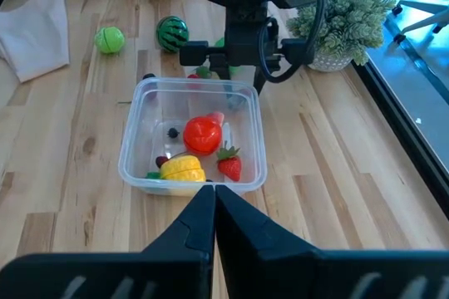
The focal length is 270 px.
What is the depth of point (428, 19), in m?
1.934
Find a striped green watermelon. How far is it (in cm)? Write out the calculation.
Location: (172, 29)
Opposite edges: (160, 45), (182, 21)
Size in the image = √((182 − 160)² + (45 − 21)²) = 33 px
True size ≈ 5.7 cm
Depth = focal length × true size / size in the image = 270 × 5.7 / 33 = 46.6 cm
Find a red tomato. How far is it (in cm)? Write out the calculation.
Location: (201, 134)
Opposite edges: (183, 135), (221, 135)
Size in the image = 221 − 183 = 38 px
True size ≈ 5.3 cm
Depth = focal length × true size / size in the image = 270 × 5.3 / 38 = 37.7 cm
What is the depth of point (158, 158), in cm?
37.8
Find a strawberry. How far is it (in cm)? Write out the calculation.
Location: (229, 162)
Opposite edges: (218, 162), (240, 160)
Size in the image = √((240 − 218)² + (162 − 160)²) = 22 px
True size ≈ 3.0 cm
Depth = focal length × true size / size in the image = 270 × 3.0 / 22 = 36.8 cm
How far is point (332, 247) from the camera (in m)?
0.322
